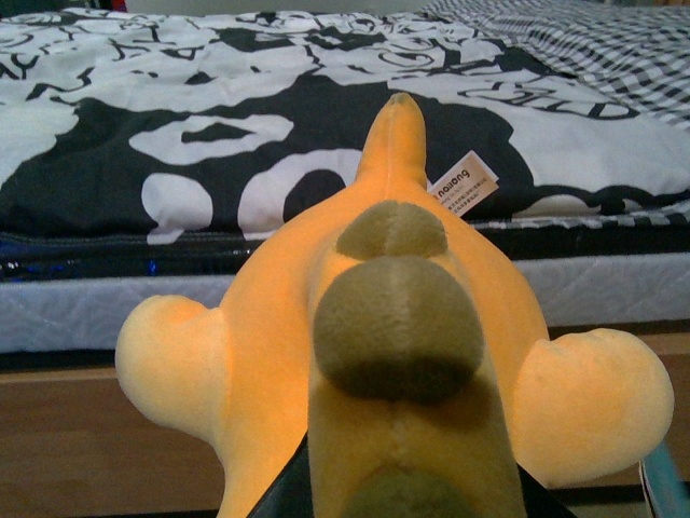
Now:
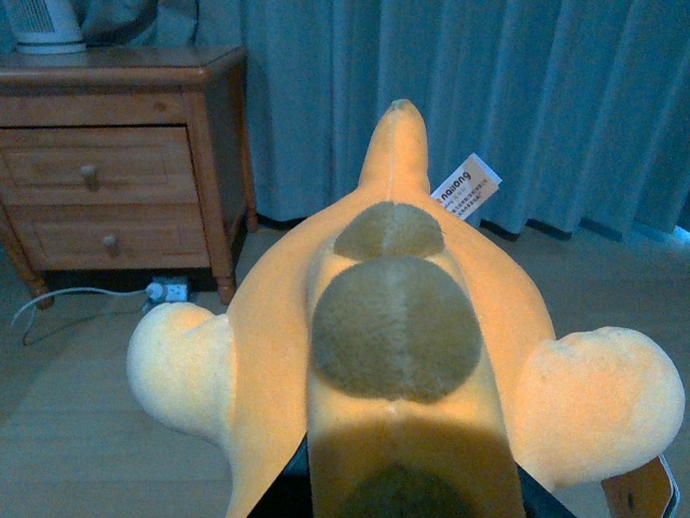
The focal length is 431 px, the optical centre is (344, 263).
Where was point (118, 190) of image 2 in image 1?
hidden
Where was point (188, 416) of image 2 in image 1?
moved
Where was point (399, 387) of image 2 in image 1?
moved
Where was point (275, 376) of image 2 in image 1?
moved
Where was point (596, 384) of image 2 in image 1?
moved
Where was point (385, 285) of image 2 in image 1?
moved
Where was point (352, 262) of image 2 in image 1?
moved
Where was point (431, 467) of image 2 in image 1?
on the gripper
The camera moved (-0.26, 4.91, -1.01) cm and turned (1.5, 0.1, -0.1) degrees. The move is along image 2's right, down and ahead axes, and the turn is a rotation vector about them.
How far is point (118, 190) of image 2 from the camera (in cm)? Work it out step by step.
Match in image 1: hidden, so can't triangulate
Depth by eye ~ 78.4 cm
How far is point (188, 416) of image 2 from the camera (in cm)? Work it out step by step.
Match in image 1: it moved, so can't triangulate
Depth by eye ~ 12.9 cm
